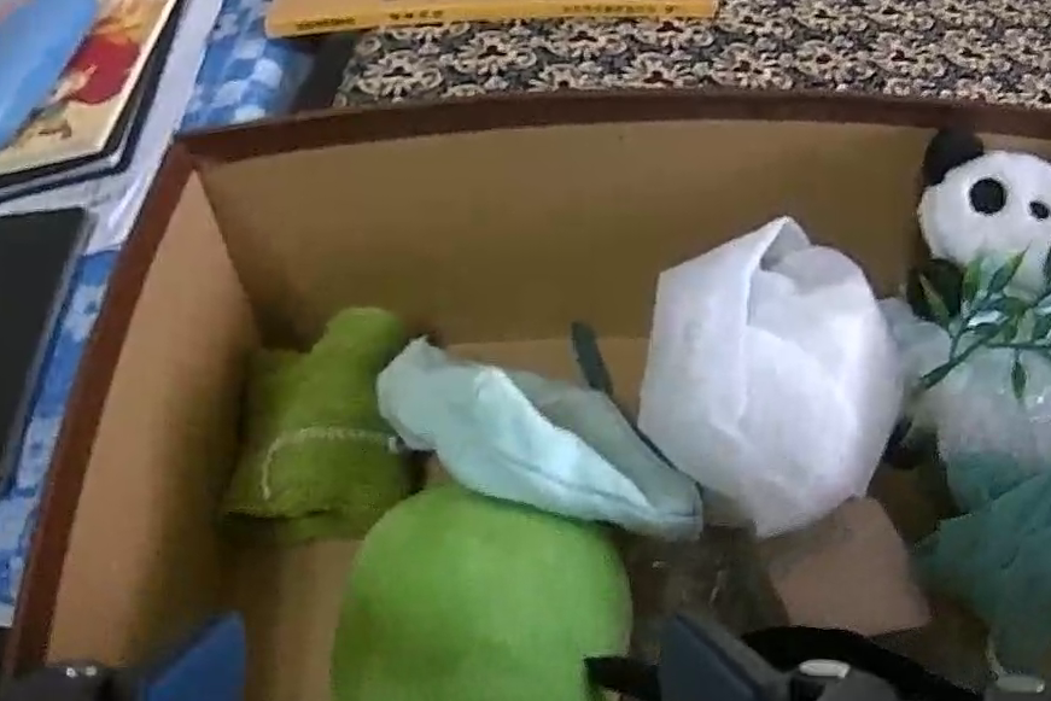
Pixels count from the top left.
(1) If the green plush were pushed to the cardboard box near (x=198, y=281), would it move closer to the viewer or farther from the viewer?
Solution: farther
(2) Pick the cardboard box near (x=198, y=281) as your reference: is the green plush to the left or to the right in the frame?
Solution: right
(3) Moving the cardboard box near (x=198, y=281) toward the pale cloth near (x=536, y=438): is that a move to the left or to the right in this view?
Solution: right
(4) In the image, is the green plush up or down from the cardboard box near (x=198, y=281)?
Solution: down
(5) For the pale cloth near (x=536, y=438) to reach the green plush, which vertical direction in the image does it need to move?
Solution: down
